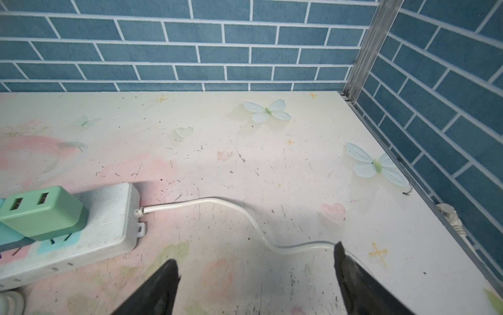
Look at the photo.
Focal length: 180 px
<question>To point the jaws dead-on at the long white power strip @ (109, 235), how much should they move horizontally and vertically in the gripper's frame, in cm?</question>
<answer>You'd move 15.5 centimeters left and 6.0 centimeters down.</answer>
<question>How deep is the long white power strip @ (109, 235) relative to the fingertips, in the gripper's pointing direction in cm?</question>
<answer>Something like 7.7 centimeters.</answer>
